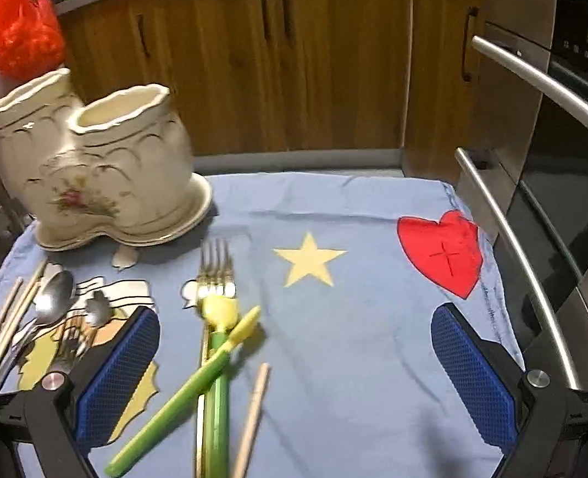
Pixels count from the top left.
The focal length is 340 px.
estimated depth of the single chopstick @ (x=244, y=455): 0.150 metres
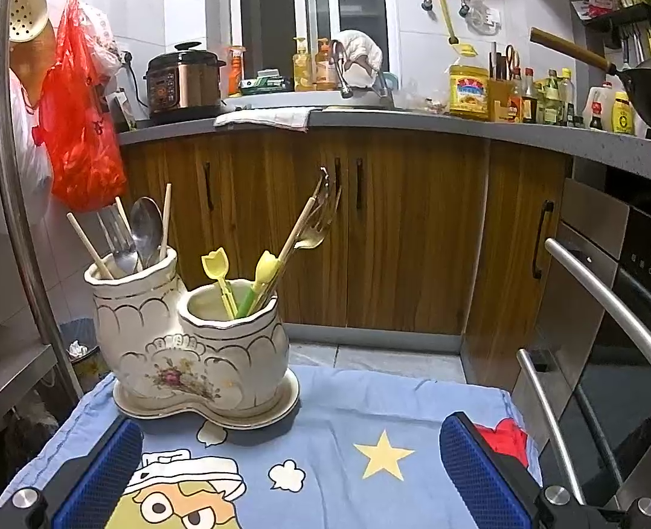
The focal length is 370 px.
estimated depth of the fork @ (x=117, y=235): 0.304 metres
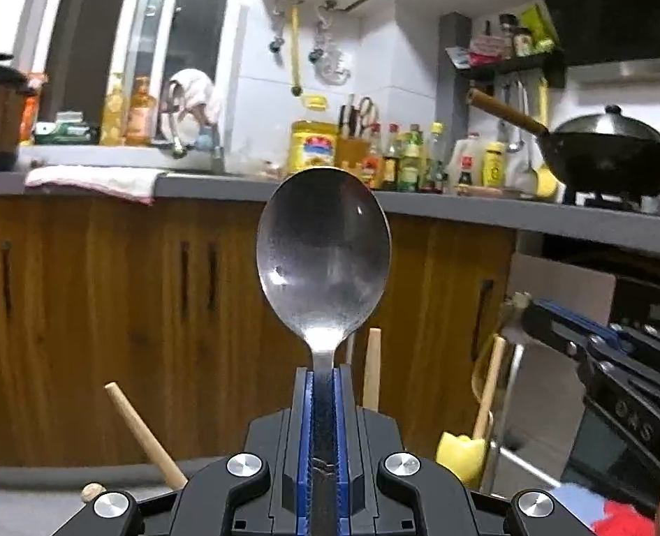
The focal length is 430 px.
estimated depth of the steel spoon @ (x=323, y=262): 0.146 metres
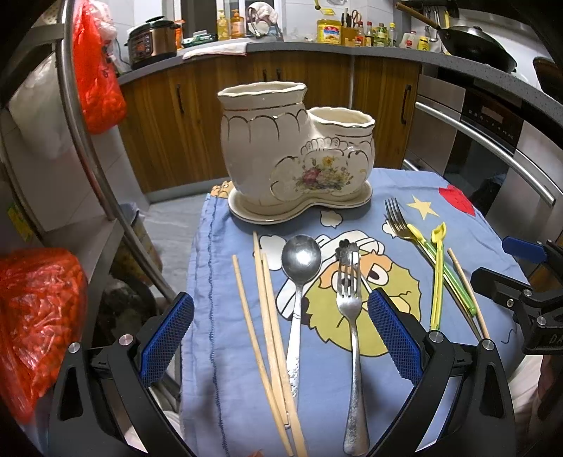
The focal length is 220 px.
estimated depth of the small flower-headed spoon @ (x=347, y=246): 0.221 metres
